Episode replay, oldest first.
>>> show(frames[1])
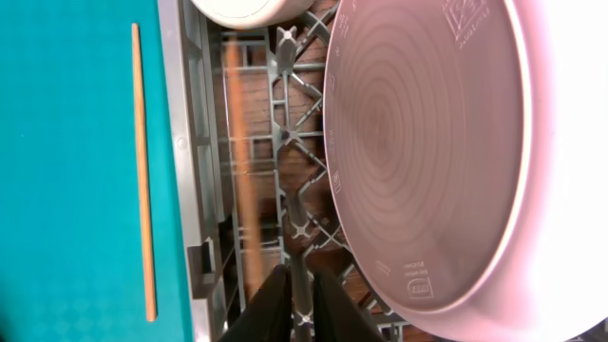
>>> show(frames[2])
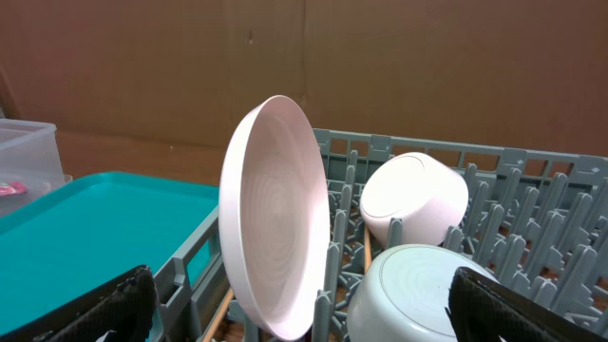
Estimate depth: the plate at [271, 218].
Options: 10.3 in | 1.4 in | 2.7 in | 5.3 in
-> 10.3 in
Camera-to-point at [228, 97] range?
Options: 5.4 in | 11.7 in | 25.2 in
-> 25.2 in
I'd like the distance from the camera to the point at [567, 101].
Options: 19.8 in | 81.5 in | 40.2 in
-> 19.8 in
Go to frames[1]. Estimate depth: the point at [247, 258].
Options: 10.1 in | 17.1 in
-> 10.1 in
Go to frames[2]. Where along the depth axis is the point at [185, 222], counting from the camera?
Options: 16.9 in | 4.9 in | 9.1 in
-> 16.9 in
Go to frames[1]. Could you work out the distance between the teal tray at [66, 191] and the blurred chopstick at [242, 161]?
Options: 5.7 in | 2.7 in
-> 5.7 in
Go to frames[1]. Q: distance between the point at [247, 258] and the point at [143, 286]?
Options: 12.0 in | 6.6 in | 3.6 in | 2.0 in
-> 3.6 in
